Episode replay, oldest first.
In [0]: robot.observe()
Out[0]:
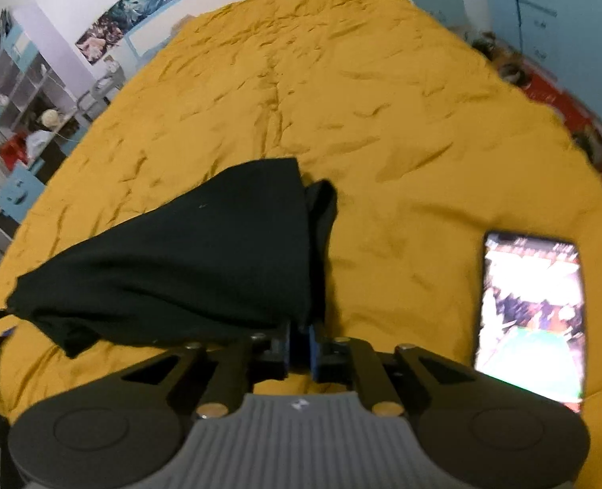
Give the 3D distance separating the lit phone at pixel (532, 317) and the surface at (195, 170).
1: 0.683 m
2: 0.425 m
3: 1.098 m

2: 0.425 m

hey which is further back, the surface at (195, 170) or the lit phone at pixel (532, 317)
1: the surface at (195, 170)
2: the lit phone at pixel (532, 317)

1: the surface at (195, 170)

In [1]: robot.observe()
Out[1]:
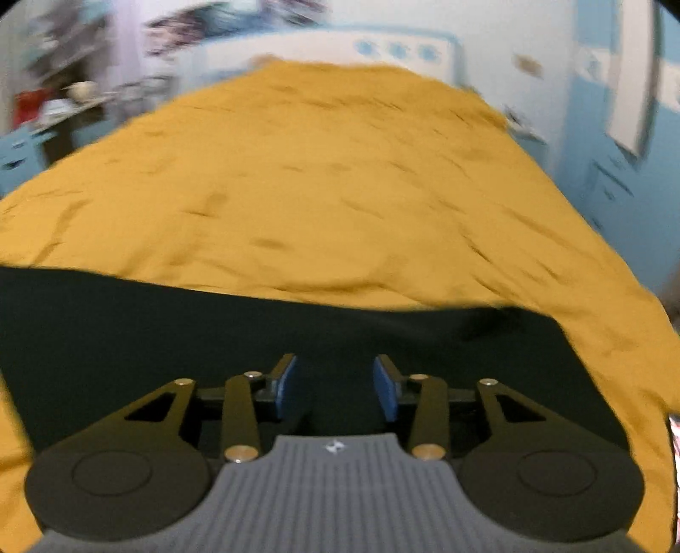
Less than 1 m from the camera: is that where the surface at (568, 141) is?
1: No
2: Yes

1: No

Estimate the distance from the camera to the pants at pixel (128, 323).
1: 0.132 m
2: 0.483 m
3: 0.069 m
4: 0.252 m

4: 0.252 m

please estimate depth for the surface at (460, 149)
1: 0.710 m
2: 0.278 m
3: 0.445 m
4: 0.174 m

1: 0.710 m

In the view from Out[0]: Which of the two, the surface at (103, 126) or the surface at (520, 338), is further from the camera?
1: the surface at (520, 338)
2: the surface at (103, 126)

2: the surface at (103, 126)

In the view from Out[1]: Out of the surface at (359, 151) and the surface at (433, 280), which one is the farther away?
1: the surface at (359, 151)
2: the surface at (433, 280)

1: the surface at (359, 151)

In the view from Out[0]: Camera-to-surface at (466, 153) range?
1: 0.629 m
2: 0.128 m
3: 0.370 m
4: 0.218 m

4: 0.218 m

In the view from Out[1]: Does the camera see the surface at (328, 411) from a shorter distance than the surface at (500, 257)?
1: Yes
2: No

1: Yes

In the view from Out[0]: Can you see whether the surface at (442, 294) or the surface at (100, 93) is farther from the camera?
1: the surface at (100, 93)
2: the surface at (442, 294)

1: the surface at (100, 93)

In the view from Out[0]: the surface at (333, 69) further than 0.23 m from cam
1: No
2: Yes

2: Yes

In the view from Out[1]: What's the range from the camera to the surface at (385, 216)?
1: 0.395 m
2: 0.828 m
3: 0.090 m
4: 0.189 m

1: 0.395 m

